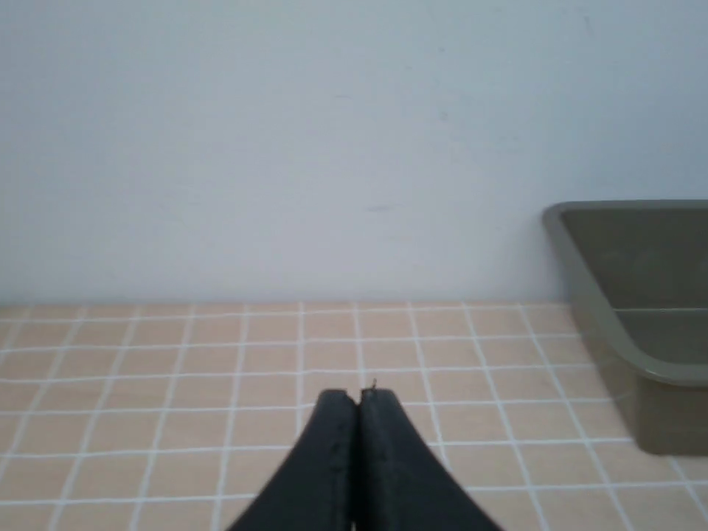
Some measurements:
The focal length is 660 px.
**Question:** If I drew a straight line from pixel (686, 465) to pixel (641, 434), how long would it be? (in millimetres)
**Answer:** 40 millimetres

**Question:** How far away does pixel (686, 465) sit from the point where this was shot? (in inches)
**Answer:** 17.1 inches

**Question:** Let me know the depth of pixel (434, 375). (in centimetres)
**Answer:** 50.7 centimetres

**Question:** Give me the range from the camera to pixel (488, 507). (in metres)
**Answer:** 0.402 metres

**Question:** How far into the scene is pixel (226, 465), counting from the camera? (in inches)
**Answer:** 16.7 inches

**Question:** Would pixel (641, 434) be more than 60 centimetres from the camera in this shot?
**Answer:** No

